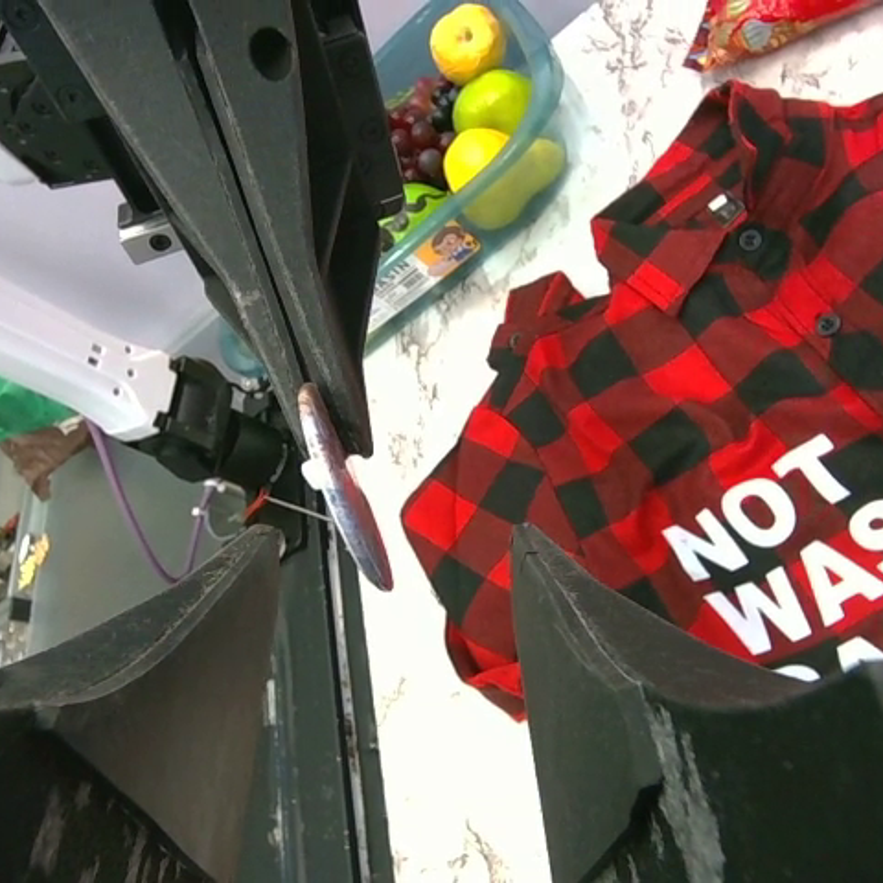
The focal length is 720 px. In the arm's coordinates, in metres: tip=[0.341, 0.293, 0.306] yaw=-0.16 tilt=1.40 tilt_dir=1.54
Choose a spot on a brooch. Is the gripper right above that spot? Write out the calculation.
Brooch: at (341, 482)
Going straight down, the gripper lands at: (762, 699)
Error right in the image ≈ 0.008 m (measured in the arm's xy plane; from this camera angle, the point appears left of the landing spot)
Error up in the image ≈ 0.002 m
Image right, in the arm's axes = (cos(yaw), sin(yaw)) = (cos(-0.16), sin(-0.16)) = (0.987, -0.159)
Image up, in the arm's axes = (-sin(yaw), cos(yaw)) = (0.159, 0.987)
Move = error right · image right + error up · image up = 0.008 · (0.987, -0.159) + 0.002 · (0.159, 0.987) = (0.008, 0.001) m
Goal = tip + move = (0.341, 0.293) + (0.008, 0.001) = (0.349, 0.294) m
Distance to move = √(0.008² + 0.001²) = 0.008 m
Lined up (within 0.02 m)? 0.008 < 0.02, so yes
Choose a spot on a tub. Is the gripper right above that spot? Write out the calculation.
Tub: at (536, 131)
Going straight down, the gripper lands at: (762, 699)
Error right in the image ≈ -0.046 m
Error up in the image ≈ 0.362 m
Image right, in the arm's axes = (cos(yaw), sin(yaw)) = (cos(-0.16), sin(-0.16)) = (0.987, -0.159)
Image up, in the arm's axes = (-sin(yaw), cos(yaw)) = (0.159, 0.987)
Move = error right · image right + error up · image up = -0.046 · (0.987, -0.159) + 0.362 · (0.159, 0.987) = (0.012, 0.365) m
Goal = tip + move = (0.341, 0.293) + (0.012, 0.365) = (0.353, 0.658) m
Distance to move = √(0.012² + 0.365²) = 0.365 m
Lined up (within 0.02 m)? 0.365 ≥ 0.02, so no
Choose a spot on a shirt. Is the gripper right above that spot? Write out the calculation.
Shirt: at (786, 313)
Going straight down, the gripper lands at: (762, 699)
Error right in the image ≈ 0.060 m
Error up in the image ≈ 0.194 m
Image right, in the arm's axes = (cos(yaw), sin(yaw)) = (cos(-0.16), sin(-0.16)) = (0.987, -0.159)
Image up, in the arm's axes = (-sin(yaw), cos(yaw)) = (0.159, 0.987)
Move = error right · image right + error up · image up = 0.060 · (0.987, -0.159) + 0.194 · (0.159, 0.987) = (0.090, 0.182) m
Goal = tip + move = (0.341, 0.293) + (0.090, 0.182) = (0.431, 0.475) m
Distance to move = √(0.090² + 0.182²) = 0.203 m
Lined up (within 0.02 m)? 0.203 ≥ 0.02, so no
